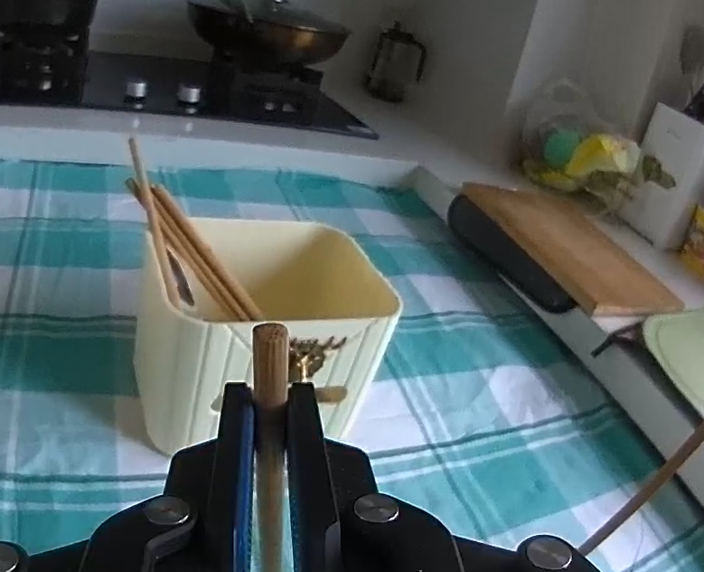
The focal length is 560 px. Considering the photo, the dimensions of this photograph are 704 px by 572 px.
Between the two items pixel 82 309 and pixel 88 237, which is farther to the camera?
pixel 88 237

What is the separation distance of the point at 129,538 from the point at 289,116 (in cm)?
92.7

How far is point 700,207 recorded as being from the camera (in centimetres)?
90.5

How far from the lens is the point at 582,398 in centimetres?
56.4

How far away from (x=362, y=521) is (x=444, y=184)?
0.810m

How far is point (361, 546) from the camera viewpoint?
79mm

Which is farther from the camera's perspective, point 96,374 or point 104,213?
point 104,213

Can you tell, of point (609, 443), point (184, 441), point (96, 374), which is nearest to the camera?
point (184, 441)

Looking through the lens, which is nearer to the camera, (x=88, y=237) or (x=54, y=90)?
(x=88, y=237)

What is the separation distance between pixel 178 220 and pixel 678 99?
1056mm

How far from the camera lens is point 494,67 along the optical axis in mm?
1050

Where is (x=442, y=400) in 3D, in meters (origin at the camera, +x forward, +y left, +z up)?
(0.502, -0.084, -0.105)

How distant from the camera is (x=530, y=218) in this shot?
2.509ft

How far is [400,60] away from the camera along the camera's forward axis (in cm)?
126.6

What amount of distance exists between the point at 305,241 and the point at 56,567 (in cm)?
39.1

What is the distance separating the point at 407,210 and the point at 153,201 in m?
0.549

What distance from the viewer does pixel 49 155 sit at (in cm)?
65.3

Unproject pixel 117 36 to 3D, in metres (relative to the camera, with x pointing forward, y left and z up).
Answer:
(1.089, 0.515, 0.566)

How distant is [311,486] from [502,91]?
1079mm

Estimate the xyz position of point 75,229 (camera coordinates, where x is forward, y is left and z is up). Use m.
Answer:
(0.557, 0.302, 0.061)

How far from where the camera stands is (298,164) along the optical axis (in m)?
0.824

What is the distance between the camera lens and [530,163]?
103.4cm

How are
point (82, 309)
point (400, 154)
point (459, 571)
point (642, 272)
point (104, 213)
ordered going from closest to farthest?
point (459, 571)
point (82, 309)
point (104, 213)
point (642, 272)
point (400, 154)
